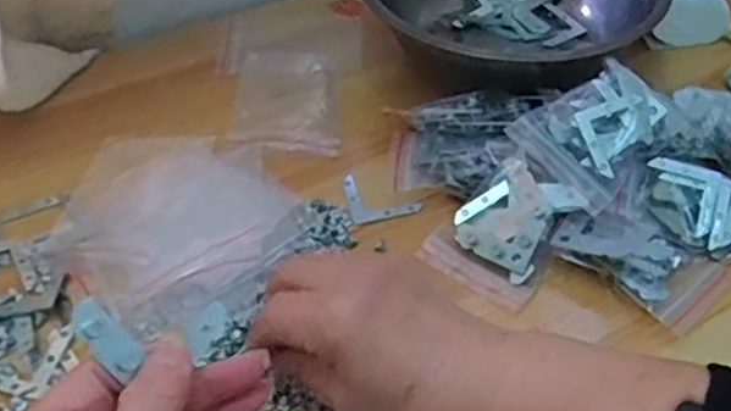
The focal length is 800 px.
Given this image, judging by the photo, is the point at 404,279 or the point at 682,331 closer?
the point at 404,279

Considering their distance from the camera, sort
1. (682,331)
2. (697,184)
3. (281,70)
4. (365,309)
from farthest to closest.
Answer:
(281,70), (697,184), (682,331), (365,309)

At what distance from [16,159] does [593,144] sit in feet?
1.172

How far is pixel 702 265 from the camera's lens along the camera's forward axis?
429mm

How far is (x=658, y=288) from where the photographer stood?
0.402 m

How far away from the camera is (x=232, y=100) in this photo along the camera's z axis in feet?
1.823

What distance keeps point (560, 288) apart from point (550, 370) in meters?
0.136

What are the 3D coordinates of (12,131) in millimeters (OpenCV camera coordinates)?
(-222, -47, 563)

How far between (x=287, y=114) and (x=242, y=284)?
0.488ft

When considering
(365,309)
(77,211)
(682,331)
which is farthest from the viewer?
(77,211)

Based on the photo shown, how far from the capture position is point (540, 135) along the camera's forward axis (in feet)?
1.455

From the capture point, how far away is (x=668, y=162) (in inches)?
17.48

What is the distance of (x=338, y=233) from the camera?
0.465 meters

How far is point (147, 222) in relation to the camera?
468 millimetres

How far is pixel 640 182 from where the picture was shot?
442 mm

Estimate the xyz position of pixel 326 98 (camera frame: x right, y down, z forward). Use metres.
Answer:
(-0.024, -0.072, 0.551)

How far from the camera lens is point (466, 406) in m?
0.313

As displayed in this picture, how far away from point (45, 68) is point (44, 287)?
188 millimetres

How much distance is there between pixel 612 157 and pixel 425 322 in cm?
17.3

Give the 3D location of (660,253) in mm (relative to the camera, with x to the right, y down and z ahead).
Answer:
(161, 26, 415)

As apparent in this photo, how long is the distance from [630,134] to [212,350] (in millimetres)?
250

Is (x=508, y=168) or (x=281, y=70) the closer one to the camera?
(x=508, y=168)

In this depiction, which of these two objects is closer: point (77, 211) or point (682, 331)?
point (682, 331)
